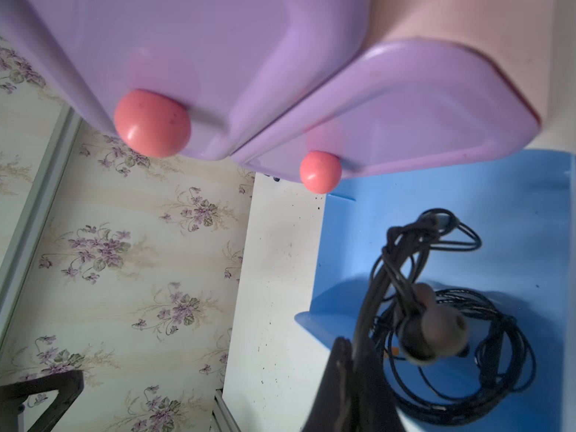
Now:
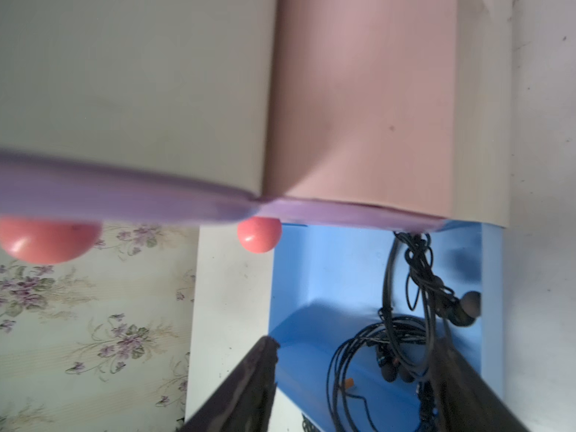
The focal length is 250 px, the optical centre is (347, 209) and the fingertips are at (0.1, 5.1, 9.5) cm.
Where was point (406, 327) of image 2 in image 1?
[464, 300]
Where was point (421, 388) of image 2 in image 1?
[481, 354]
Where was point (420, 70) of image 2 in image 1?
out of view
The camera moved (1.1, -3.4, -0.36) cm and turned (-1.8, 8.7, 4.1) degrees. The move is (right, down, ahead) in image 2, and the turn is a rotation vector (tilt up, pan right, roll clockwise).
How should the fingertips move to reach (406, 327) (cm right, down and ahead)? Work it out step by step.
Same point in image 1: (464, 300)
Lens distortion: small
Corrected for the turn = (464, 300) rotated by (1.8, -8.7, -4.1) degrees = (425, 280)
Shift in y = 280 - 327 = -47 px
Pixels from centre = 280 - 209 = 71 px
Depth = (focal length × move down - pixels from centre × move ahead) / shift = (250 × (-3.4) - 71 × (-0.36)) / (-47) = (-850 - (-25.56)) / (-47) = -824.44 / (-47) = 17.5 cm
Right of the camera ≈ 4.1 cm
Down from the camera ≈ 7.7 cm
Offset = (right, down, depth) - fingertips = (4.1, 7.7, 17.5) - (0.1, 5.1, 9.5) = (4.0, 2.6, 8.0) cm
Would closing now pinch that exact spot? no
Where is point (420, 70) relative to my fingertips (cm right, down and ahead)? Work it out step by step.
Same point in image 1: out of view, so can't triangulate
Depth by eye ≈ 7.9 cm
Right of the camera ≈ 2.3 cm
Down from the camera ≈ -4.1 cm
Offset = (right, down, depth) - fingertips = (2.3, -4.1, 7.9) - (0.1, 5.1, 9.5) = (2.2, -9.2, -1.6) cm
Would closing now pinch that exact spot? no
